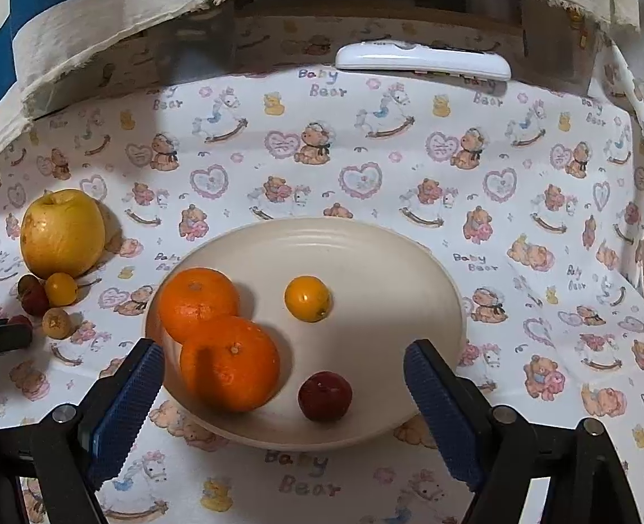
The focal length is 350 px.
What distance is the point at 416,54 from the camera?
0.708 feet

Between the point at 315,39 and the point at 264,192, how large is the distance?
180mm

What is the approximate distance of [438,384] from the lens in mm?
87

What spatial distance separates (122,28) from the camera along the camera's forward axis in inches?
6.79

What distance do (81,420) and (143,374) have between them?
0.027m

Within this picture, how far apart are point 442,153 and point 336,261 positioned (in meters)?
0.127

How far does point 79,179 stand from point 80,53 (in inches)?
6.95

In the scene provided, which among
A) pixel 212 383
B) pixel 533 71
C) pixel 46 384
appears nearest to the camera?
pixel 212 383

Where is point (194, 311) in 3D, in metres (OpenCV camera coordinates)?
(-0.069, 0.028, 0.179)

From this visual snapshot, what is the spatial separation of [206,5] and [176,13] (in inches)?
1.61

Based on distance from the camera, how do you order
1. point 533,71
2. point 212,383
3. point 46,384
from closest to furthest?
1. point 212,383
2. point 46,384
3. point 533,71

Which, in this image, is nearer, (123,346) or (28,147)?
(123,346)

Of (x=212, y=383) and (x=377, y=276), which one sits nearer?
(x=212, y=383)

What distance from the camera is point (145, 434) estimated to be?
5.98 inches

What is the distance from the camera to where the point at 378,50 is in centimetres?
22.2

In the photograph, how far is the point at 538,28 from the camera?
224 mm

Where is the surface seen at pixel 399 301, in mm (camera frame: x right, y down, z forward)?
(52, 27, 229)

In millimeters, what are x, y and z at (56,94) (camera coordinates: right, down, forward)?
(-262, -168, 239)

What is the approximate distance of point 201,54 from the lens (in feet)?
0.780

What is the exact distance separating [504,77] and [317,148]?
165 mm

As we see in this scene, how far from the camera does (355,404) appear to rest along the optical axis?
0.167 metres

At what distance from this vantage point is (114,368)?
18.6cm
